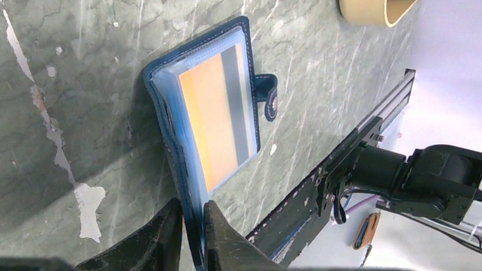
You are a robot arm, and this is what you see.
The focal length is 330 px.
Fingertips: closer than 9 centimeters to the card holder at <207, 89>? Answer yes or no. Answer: yes
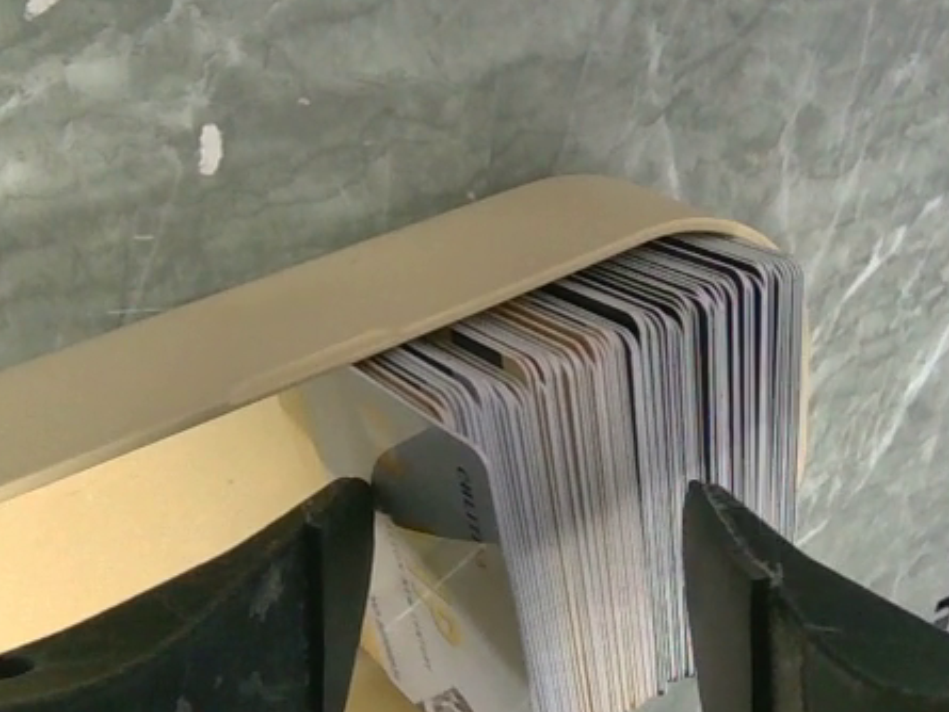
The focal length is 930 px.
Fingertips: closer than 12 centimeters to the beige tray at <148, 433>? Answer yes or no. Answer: yes
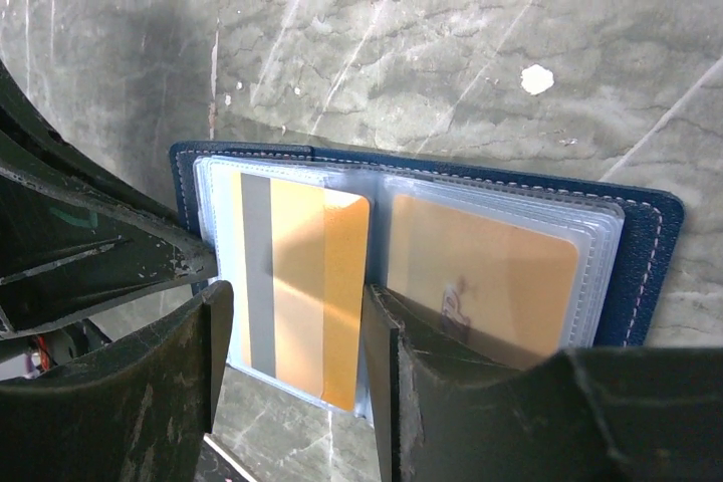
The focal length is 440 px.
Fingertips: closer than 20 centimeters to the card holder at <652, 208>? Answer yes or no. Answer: yes
